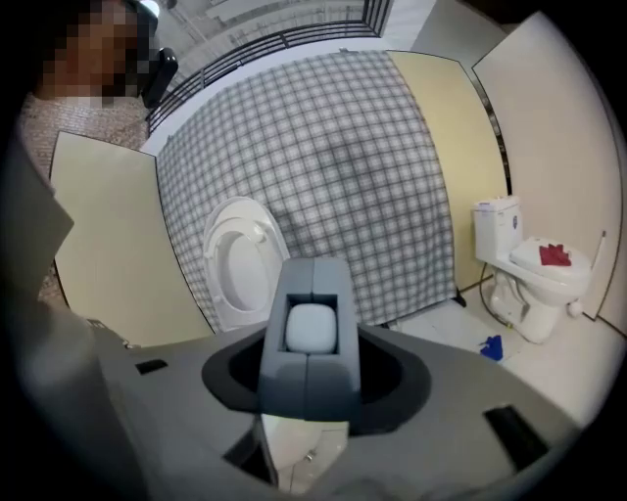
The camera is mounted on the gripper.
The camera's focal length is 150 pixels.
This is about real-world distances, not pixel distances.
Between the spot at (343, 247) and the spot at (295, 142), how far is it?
57.1 centimetres
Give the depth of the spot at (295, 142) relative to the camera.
62.5 centimetres
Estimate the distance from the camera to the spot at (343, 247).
73.1 centimetres
